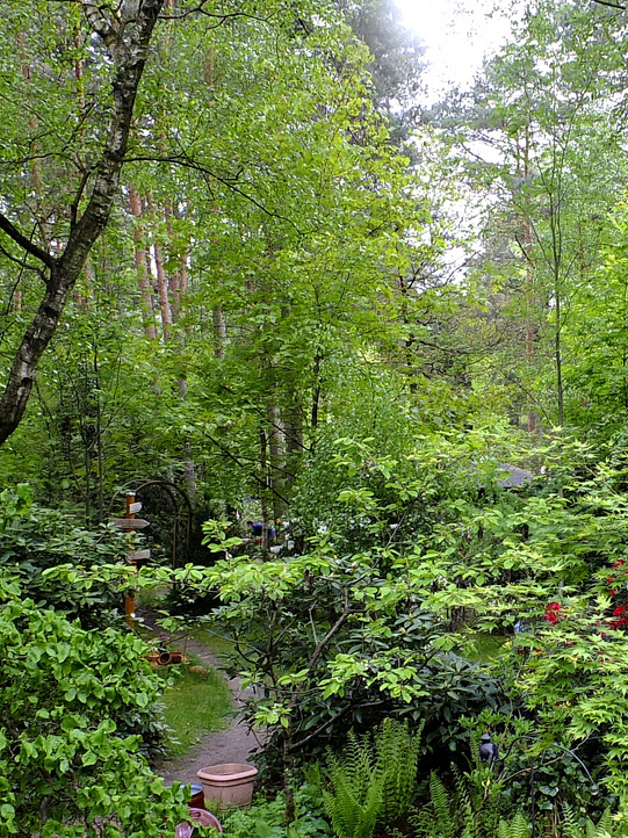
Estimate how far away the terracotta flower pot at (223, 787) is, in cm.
498.4
